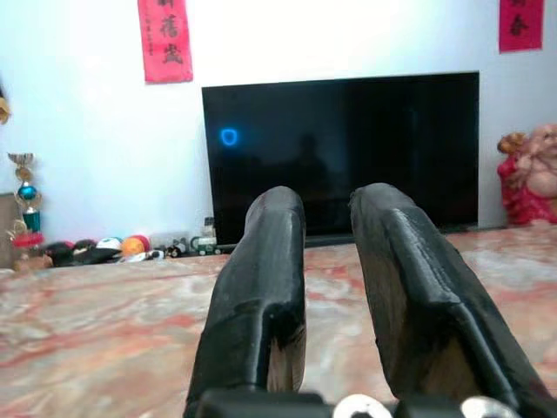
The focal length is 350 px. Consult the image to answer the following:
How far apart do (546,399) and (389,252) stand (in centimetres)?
3.2

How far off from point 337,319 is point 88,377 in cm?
33.4

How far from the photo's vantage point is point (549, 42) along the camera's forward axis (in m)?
1.432

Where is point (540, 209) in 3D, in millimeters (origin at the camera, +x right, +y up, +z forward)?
(987, -12, 1290)

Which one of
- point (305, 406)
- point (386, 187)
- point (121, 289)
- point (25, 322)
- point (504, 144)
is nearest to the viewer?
point (305, 406)

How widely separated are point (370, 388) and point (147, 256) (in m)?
1.120

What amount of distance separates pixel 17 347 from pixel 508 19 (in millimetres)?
1884

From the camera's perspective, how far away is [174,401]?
371 mm

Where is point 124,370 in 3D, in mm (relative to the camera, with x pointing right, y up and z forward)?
(-191, -205, 431)

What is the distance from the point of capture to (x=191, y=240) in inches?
57.36

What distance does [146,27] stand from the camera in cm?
135.3

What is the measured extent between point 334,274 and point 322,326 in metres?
0.212

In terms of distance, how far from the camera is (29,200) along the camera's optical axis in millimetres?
1389

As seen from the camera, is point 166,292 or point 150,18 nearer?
point 166,292

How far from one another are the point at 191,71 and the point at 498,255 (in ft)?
4.005

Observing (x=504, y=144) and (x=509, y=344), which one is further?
(x=504, y=144)

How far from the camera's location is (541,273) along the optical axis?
60.9 centimetres

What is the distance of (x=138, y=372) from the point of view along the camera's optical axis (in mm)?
427

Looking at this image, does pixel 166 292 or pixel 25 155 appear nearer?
pixel 166 292

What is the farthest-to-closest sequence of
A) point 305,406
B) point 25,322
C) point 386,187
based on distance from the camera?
point 25,322 → point 386,187 → point 305,406

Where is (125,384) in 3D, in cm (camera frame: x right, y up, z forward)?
(-17.7, -20.8, 40.4)

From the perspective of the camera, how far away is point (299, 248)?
68 millimetres

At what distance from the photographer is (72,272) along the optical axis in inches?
34.31
